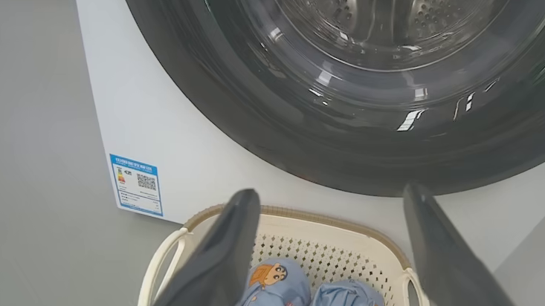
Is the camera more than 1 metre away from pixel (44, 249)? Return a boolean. false
